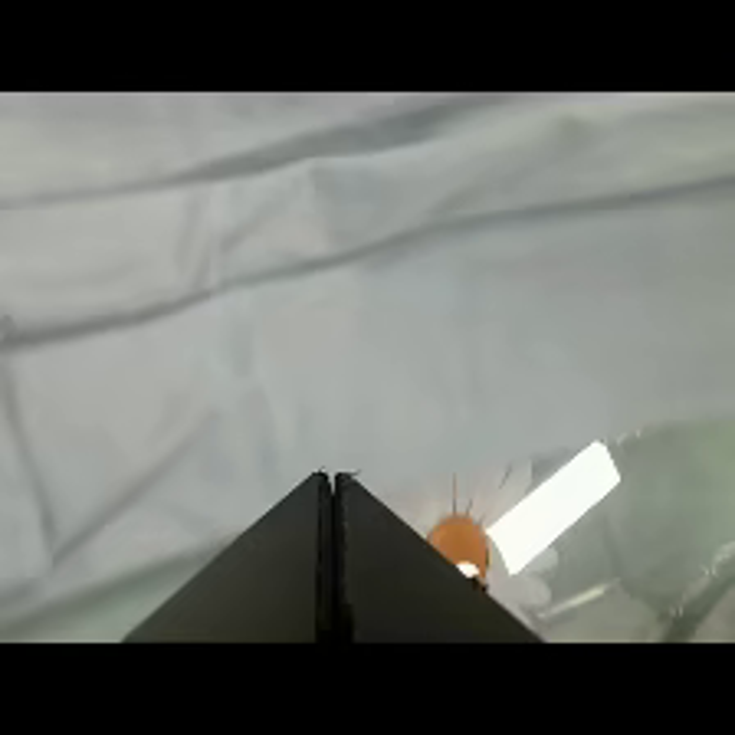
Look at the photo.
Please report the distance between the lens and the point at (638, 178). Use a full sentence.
The point at (638, 178) lies at roughly 43.8 centimetres from the camera.
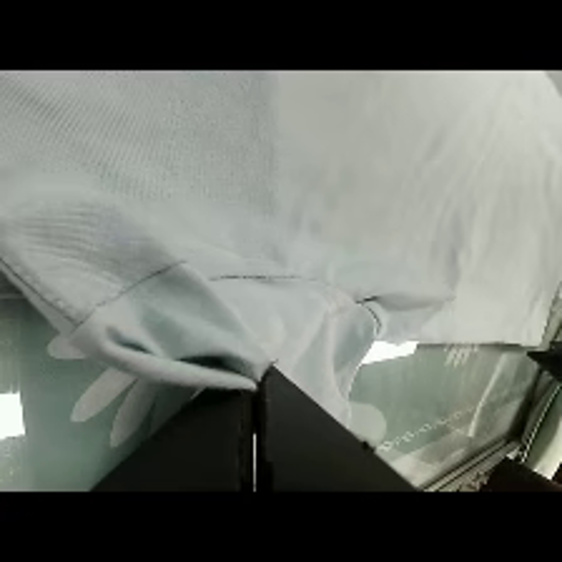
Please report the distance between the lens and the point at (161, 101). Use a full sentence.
The point at (161, 101) lies at roughly 17.9 centimetres from the camera.
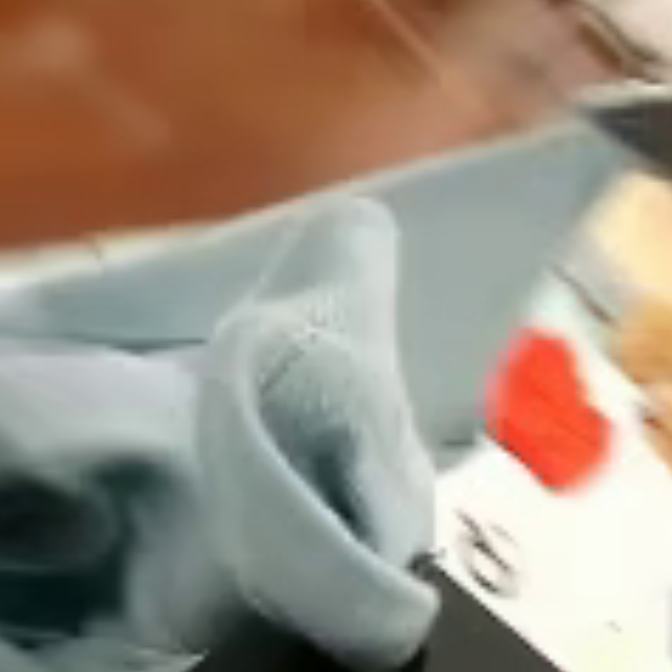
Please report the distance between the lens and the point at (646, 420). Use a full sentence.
The point at (646, 420) lies at roughly 158.4 centimetres from the camera.
